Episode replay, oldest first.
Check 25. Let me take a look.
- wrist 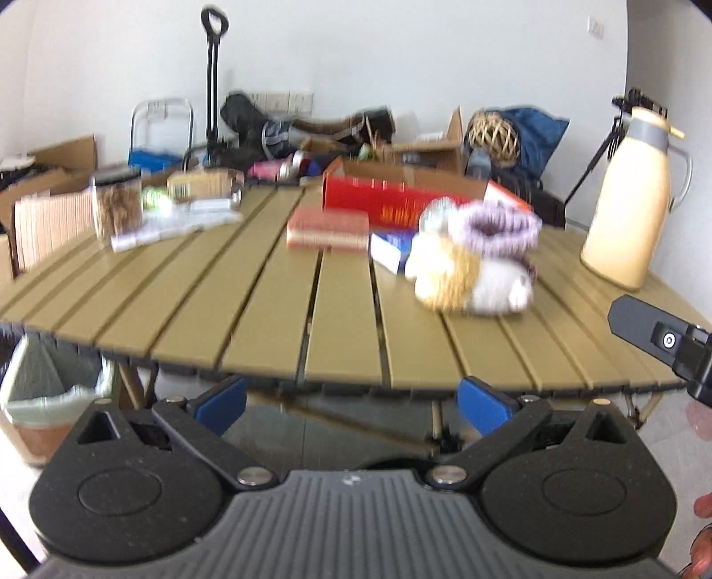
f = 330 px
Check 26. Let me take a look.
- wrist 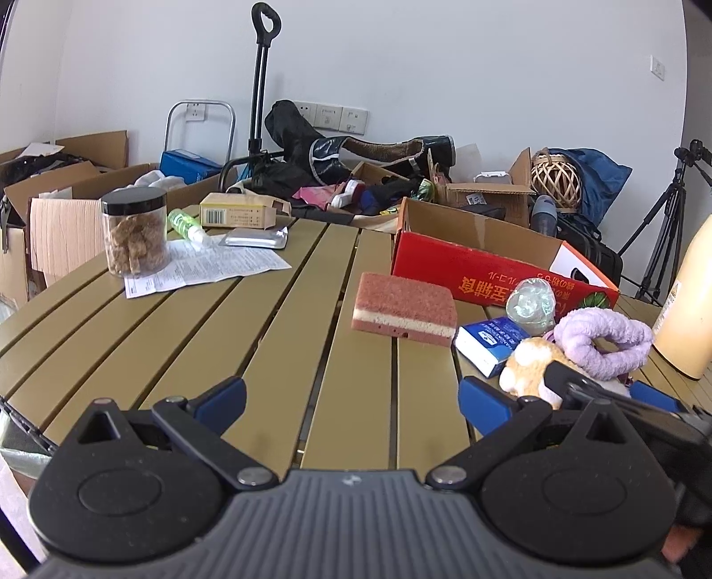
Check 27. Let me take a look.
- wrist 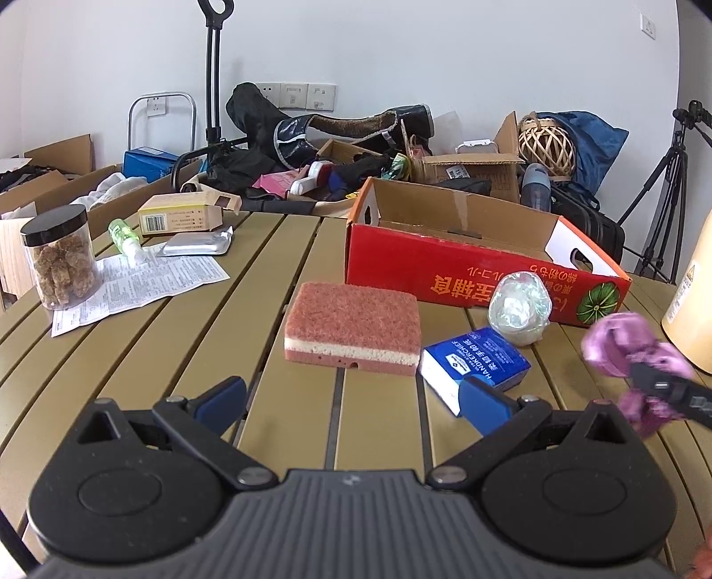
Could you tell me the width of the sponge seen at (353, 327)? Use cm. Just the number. 10.0
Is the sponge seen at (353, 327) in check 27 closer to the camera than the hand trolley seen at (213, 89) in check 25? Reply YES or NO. YES
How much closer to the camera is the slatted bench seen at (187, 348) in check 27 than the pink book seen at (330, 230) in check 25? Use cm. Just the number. 14.6
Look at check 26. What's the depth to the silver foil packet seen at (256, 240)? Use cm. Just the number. 46.3
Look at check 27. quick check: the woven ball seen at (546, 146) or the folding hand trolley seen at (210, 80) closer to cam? folding hand trolley
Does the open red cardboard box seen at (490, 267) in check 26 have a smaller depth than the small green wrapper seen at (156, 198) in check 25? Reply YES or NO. YES
